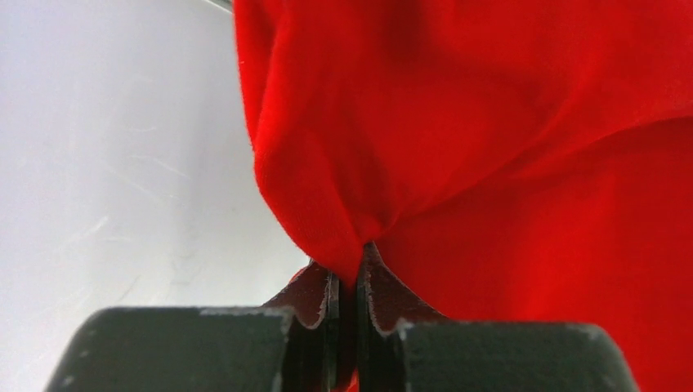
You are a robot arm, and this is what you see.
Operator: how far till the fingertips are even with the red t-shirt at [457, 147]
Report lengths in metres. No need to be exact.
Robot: 0.02
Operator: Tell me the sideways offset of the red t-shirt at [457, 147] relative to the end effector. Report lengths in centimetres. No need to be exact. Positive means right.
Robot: 4
